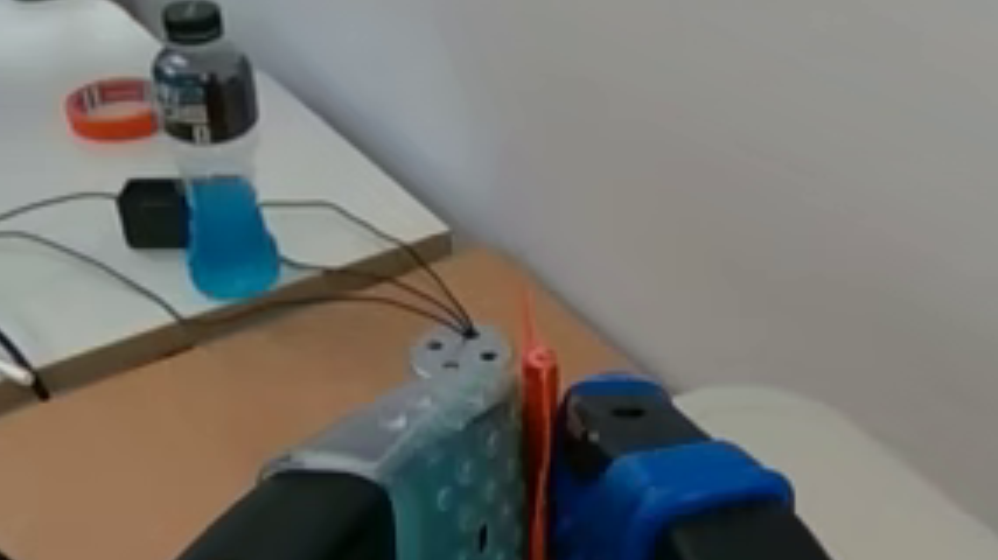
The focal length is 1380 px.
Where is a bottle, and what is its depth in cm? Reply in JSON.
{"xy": [208, 89], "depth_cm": 94.1}
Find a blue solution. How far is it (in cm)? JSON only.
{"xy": [229, 246], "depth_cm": 104.2}
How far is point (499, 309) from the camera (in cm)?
106.8
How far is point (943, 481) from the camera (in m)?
0.803
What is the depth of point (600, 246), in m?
1.009
